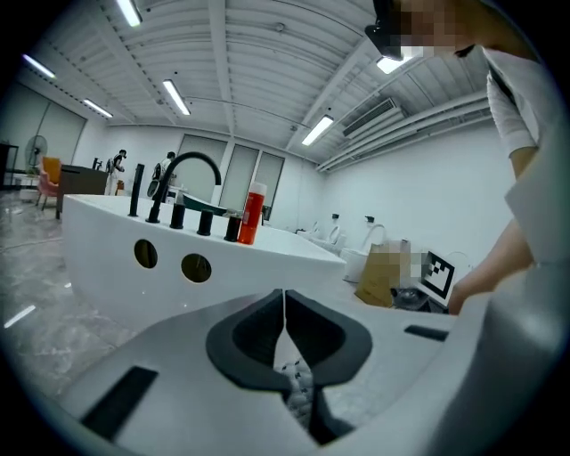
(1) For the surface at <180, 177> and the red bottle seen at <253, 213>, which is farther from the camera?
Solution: surface at <180, 177>
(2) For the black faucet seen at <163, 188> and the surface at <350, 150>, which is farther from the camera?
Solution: surface at <350, 150>
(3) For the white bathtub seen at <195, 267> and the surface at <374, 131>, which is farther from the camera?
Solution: surface at <374, 131>
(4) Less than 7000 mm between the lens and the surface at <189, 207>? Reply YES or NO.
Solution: YES
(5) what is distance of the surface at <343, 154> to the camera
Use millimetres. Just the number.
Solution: 2967
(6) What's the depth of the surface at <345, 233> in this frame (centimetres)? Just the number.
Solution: 285.7
